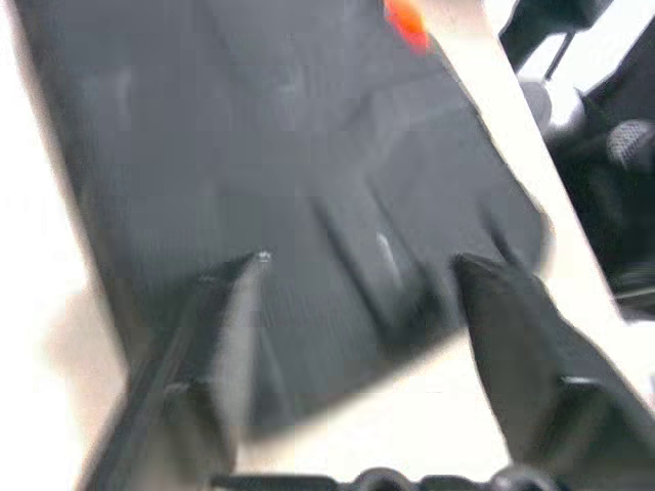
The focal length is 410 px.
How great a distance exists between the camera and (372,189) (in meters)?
0.131

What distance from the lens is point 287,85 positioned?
5.31 inches

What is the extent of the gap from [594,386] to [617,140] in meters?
0.397

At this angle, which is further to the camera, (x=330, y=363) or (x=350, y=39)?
(x=350, y=39)

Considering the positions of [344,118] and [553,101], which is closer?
[344,118]

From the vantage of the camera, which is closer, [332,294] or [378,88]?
[332,294]

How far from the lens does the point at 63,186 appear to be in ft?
0.443

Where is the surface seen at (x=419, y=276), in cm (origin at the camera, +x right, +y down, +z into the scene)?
(2.7, 0.8, 11.7)

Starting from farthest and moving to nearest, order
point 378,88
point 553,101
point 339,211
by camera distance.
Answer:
point 553,101 > point 378,88 > point 339,211

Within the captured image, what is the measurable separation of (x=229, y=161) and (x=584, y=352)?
3.87 inches

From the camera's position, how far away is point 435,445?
0.472 ft

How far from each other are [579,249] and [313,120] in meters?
0.151

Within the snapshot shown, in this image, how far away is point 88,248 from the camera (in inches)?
5.02

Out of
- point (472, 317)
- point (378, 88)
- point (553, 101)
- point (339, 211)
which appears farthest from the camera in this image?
point (553, 101)

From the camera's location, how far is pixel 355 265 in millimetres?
113

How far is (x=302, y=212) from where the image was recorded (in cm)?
11.7

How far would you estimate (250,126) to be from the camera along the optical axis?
12.6cm

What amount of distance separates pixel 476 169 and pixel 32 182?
0.161 metres

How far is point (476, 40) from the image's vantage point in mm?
245

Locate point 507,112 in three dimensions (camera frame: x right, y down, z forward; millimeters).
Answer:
(103, -77, 227)

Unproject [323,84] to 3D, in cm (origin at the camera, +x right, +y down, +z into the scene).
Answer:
(0.0, -5.6, 13.9)

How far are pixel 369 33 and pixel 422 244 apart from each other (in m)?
0.087

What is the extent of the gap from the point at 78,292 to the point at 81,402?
3.6 cm
